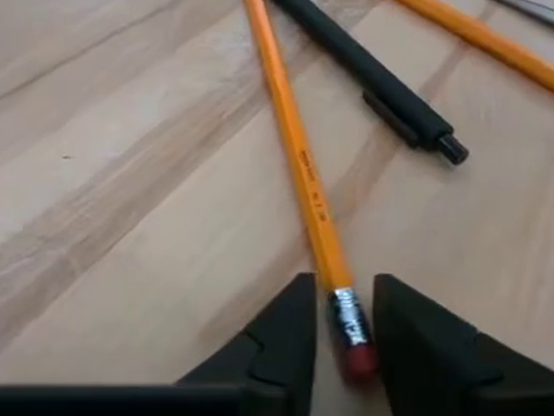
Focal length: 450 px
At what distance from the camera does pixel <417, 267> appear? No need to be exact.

Looks like 5 inches.

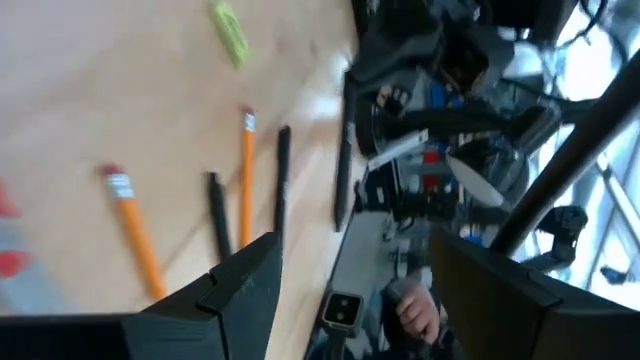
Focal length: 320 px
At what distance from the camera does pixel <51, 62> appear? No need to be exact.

Looks like 6 inches.

